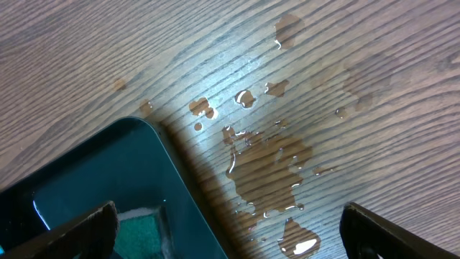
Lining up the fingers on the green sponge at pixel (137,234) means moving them 81 mm left and 100 mm down.
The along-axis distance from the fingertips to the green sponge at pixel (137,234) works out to 77 mm.
